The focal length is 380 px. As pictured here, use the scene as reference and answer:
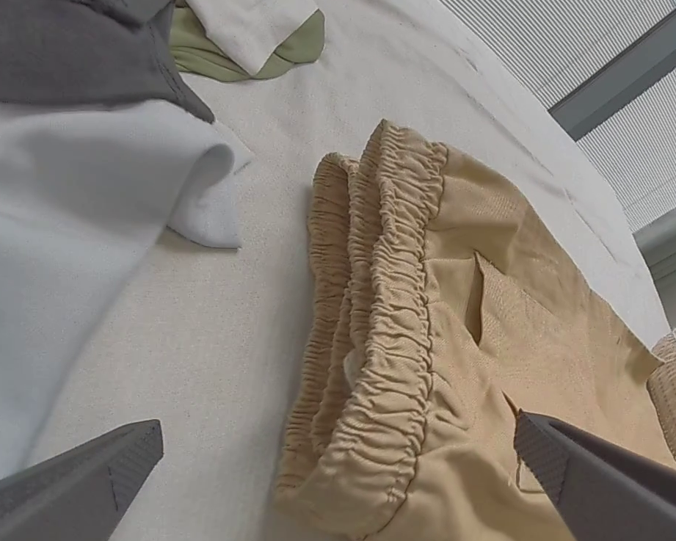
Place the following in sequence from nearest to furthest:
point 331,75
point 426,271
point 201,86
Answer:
1. point 426,271
2. point 201,86
3. point 331,75

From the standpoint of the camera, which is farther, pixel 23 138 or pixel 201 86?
pixel 201 86

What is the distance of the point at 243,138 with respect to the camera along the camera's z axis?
0.180m

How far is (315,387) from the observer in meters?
0.133

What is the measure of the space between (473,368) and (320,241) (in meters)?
0.081

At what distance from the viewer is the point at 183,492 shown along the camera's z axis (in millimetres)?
101

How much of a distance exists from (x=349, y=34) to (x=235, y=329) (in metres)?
0.307

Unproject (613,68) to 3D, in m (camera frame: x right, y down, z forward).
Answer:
(0.981, -0.689, 1.046)

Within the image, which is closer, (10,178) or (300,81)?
(10,178)

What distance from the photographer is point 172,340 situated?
120 millimetres

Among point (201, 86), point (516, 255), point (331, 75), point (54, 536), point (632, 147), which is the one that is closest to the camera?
point (54, 536)

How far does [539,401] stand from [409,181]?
0.480 feet

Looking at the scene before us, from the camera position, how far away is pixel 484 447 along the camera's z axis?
11.7 cm

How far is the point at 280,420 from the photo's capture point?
0.131 metres

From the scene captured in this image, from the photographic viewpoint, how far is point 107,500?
6.6 cm

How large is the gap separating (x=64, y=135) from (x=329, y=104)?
0.599ft

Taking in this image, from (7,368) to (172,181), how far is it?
7.4 centimetres

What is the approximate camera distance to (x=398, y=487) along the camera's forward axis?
100 millimetres

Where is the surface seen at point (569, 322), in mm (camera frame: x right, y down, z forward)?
(175, 42, 263)

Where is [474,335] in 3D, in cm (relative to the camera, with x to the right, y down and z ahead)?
(6.5, 3.2, 17.5)

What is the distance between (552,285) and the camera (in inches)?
9.69

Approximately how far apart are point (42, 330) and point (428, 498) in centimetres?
11.8

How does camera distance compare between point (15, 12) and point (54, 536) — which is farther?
point (15, 12)
